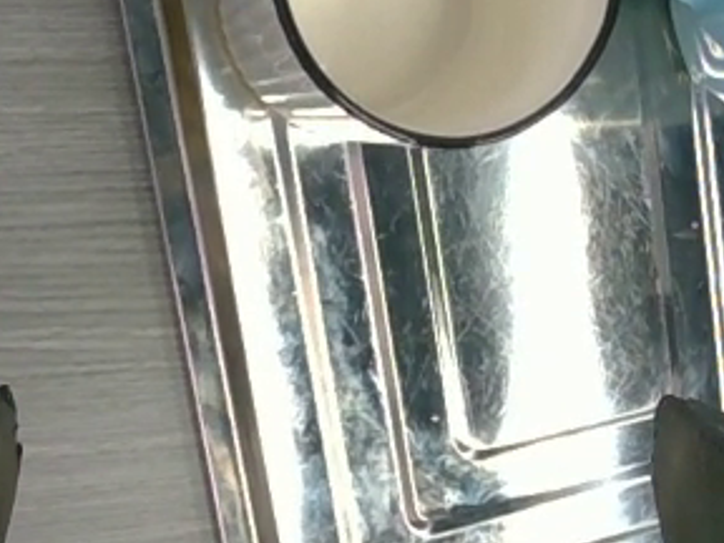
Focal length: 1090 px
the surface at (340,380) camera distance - 0.364 m.
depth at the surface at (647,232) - 0.387 m.
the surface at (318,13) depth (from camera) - 0.342 m.
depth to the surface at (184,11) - 0.335 m.
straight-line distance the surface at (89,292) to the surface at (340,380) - 0.087 m.
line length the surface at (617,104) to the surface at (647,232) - 0.047 m.
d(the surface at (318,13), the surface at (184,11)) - 0.041 m.
